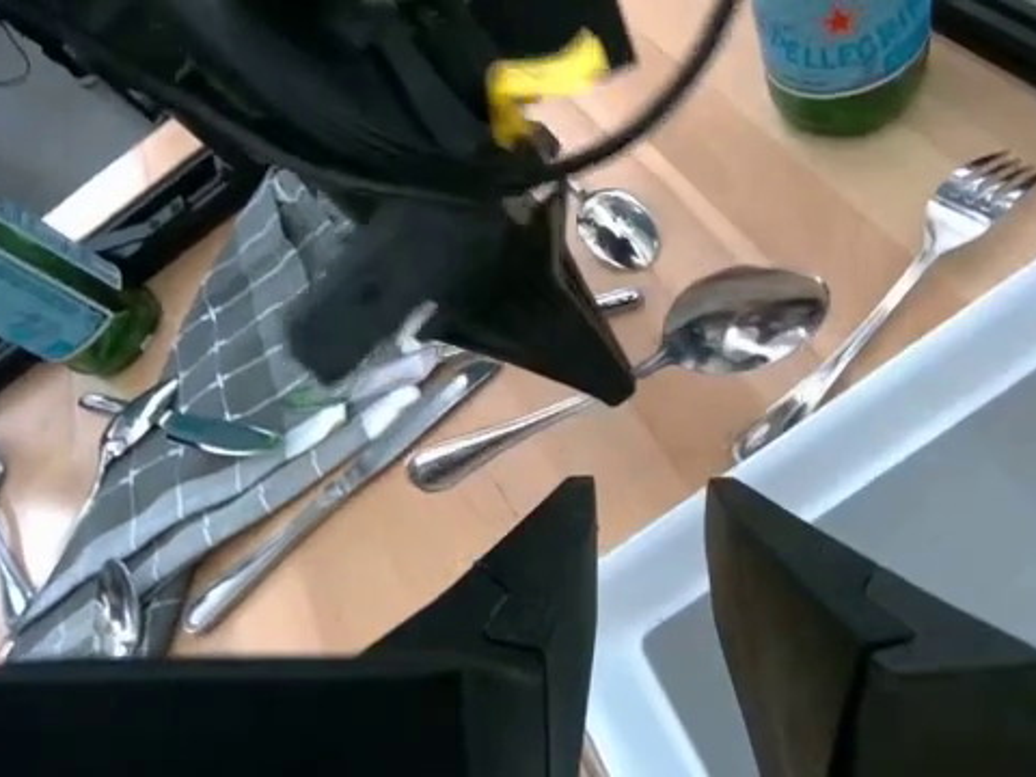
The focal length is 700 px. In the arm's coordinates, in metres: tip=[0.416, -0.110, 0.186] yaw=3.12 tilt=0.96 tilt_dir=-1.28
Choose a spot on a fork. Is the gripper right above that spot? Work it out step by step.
Fork: at (957, 214)
Where the gripper would land: (822, 674)
Error right in the image: about 0.086 m
Error up in the image: about 0.174 m
Image right, in the arm's axes = (cos(yaw), sin(yaw)) = (cos(3.12), sin(3.12)) = (-1.000, 0.022)
Image up, in the arm's axes = (-sin(yaw), cos(yaw)) = (-0.022, -1.000)
Move = error right * image right + error up * image up = 0.086 * (-1.000, 0.022) + 0.174 * (-0.022, -1.000) = (-0.090, -0.172) m
New position = tip + move = (0.416, -0.110) + (-0.090, -0.172) = (0.326, -0.282) m
Length of the move = sqrt((-0.090)^2 + (-0.172)^2) = 0.194 m
Lined up (within 0.02 m)? 0.194 >= 0.02, so no
